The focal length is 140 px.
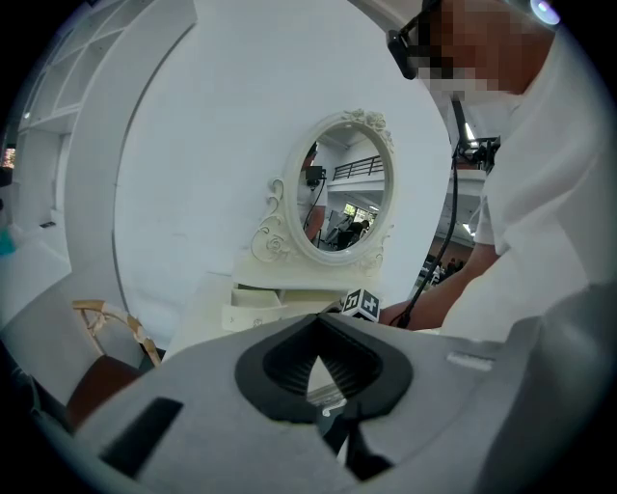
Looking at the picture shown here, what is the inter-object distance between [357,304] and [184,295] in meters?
0.772

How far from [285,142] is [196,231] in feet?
1.661

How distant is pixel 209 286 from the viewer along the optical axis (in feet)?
1.567

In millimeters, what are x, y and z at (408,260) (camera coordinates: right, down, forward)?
(734, 110, 992)

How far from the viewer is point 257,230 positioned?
0.512m

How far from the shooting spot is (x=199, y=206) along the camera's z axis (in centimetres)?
47.7

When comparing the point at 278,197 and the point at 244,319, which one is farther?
the point at 278,197

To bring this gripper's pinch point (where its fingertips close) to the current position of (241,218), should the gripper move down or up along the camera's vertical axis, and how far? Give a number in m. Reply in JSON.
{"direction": "up", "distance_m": 0.165}

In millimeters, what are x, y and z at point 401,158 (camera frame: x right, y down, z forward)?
(515, -508, 687)

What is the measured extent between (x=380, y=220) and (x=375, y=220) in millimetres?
27

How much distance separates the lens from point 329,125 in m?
0.490

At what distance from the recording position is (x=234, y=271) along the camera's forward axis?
47.0cm

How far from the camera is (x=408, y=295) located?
1176mm

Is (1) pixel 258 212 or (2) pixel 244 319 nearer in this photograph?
(2) pixel 244 319

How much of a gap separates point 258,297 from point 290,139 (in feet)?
1.992

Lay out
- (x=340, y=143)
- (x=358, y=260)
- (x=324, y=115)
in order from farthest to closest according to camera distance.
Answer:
(x=358, y=260), (x=340, y=143), (x=324, y=115)

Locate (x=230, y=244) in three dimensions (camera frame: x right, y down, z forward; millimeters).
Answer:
(-338, -8, 558)

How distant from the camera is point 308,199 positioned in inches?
23.42

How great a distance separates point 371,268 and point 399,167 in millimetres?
622

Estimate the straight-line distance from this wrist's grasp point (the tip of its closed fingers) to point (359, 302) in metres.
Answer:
0.232

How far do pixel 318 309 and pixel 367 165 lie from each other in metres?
0.744

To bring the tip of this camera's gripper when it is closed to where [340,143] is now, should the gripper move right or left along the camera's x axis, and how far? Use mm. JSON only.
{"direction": "right", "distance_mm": 124}

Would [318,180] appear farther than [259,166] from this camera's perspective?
Yes

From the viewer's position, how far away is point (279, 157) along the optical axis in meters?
0.507

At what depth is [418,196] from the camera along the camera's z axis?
0.834m

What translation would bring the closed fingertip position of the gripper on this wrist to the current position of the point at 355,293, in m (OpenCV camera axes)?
(0.099, 0.064, 0.233)

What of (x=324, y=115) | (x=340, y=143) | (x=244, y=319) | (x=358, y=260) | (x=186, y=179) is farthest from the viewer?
(x=358, y=260)
